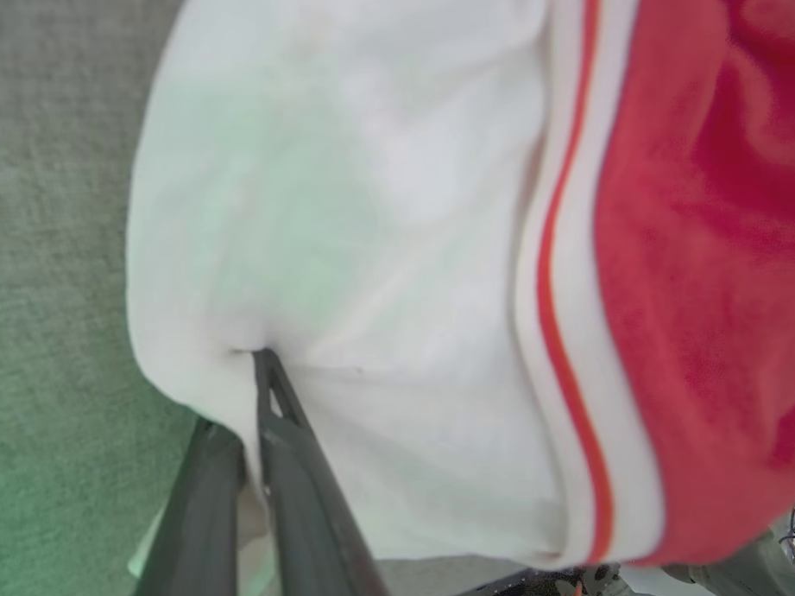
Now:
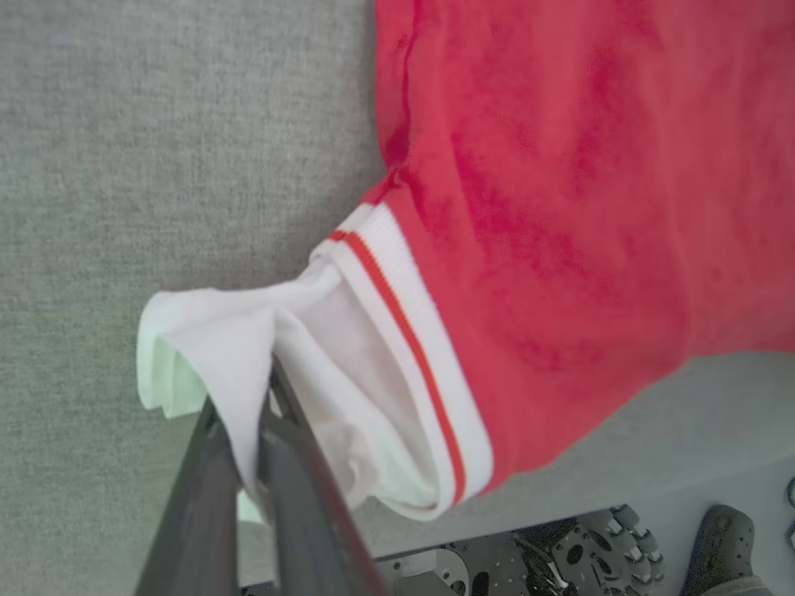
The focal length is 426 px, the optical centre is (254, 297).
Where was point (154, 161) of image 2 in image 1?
out of view
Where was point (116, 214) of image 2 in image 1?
out of view
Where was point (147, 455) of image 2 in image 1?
out of view
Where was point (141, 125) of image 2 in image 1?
out of view
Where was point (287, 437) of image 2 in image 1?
on the gripper
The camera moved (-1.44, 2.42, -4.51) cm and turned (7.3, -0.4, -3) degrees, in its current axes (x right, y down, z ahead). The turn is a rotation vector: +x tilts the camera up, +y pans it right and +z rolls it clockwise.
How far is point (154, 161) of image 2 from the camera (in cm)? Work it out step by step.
In image 1: out of view, so can't triangulate
Depth by eye ≈ 10.3 cm
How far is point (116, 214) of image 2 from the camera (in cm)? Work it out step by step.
In image 1: out of view, so can't triangulate
Depth by eye ≈ 10.4 cm
